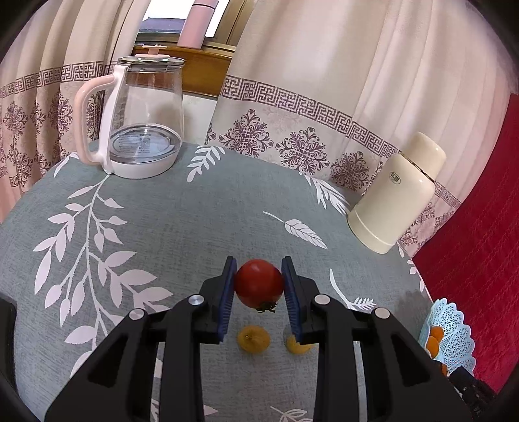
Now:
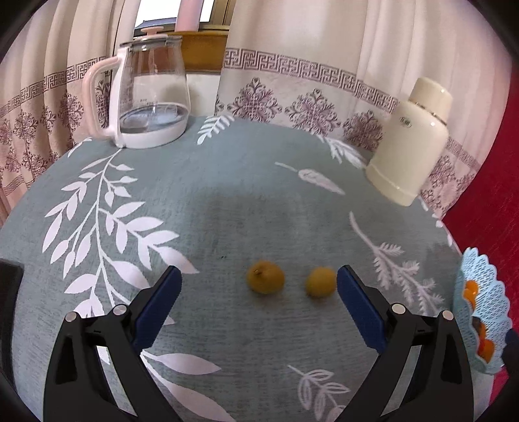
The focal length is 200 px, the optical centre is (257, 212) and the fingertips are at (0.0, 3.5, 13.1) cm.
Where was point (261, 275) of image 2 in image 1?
[251, 340]
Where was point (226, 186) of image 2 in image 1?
[218, 240]
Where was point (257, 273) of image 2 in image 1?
[247, 338]
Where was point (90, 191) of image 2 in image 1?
[79, 228]
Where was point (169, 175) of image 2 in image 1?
[159, 220]
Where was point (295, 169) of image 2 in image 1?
[283, 220]
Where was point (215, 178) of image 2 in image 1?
[206, 230]
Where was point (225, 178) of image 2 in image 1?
[217, 230]
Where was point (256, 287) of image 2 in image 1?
[246, 348]
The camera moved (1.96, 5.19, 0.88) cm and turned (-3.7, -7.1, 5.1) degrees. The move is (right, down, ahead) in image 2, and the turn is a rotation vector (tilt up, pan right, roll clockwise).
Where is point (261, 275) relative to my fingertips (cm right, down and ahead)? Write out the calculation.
Same point in image 1: (251, 340)
Lens distortion: too large to triangulate
Estimated depth ≈ 14.3 cm
Right of the camera = (x − centre x) × depth / focal length = (261 − 257) × 14.3 / 200 = 0.3 cm
Down from the camera = (y − centre y) × depth / focal length = (275 − 212) × 14.3 / 200 = 4.5 cm
From the fingertips = (right, down, depth) − fingertips = (0.3, 4.5, 14.3) − (0.0, 3.5, 13.1) = (0.3, 1.0, 1.2) cm
Between the fingers? maybe
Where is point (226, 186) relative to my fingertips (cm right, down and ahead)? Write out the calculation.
Same point in image 1: (218, 240)
Lens distortion: small
Corrected for the turn = (218, 240) rotated by (3.7, 7.1, -5.1) degrees = (245, 229)
Shift in y = 229 − 186 = 43 px
Pixels from centre = 229 − 212 = 17 px
Depth = (focal length × move down − pixels from centre × move ahead) / shift = (200 × 5.19 − 17 × 0.88) / 43 = (1038 − 14.96) / 43 = 1023.04 / 43 = 23.8 cm
Right of the camera = (x − centre x) × depth / focal length = (226 − 257) × 23.8 / 200 = -3.7 cm
Down from the camera = (y − centre y) × depth / focal length = (186 − 212) × 23.8 / 200 = -3.1 cm
From the fingertips = (right, down, depth) − fingertips = (-3.7, -3.1, 23.8) − (0.0, 3.5, 13.1) = (-3.7, -6.6, 10.7) cm
Between the fingers? no
